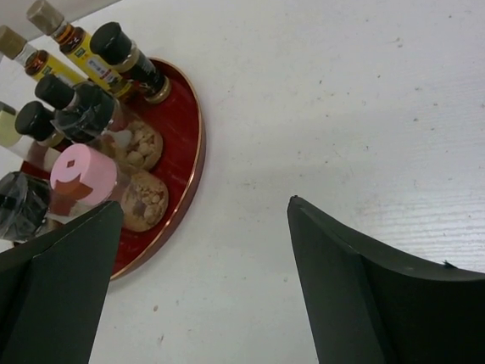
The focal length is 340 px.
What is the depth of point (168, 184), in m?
0.364
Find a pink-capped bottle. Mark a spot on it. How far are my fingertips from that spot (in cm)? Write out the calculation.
Where the fingertips would meet: at (204, 206), depth: about 14.9 cm
Pink-capped bottle: at (86, 176), depth: about 27.3 cm
Forward = object depth - fingertip depth = 27.3 - 14.9 = 12.4 cm
Right of the fingertips: about -10.0 cm
Down from the fingertips: about -0.8 cm
Straight-line distance = sqrt(forward^2 + right^2 + down^2) = sqrt(12.4^2 + (-10.0)^2 + (-0.8)^2) = 15.9 cm
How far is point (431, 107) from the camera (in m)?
0.272
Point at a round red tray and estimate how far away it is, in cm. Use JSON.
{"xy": [176, 117], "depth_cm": 39.9}
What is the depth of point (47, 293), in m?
0.085
